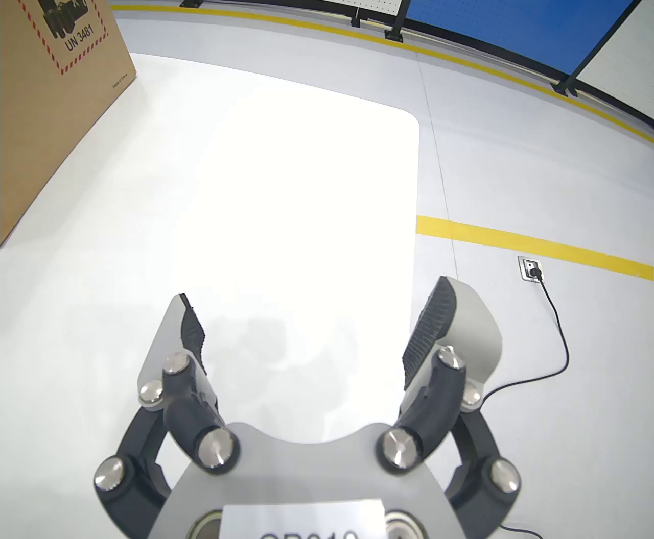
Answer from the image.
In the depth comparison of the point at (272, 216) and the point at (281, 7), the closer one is the point at (272, 216).
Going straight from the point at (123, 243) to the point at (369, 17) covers 239 centimetres.
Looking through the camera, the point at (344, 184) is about 31 centimetres away.
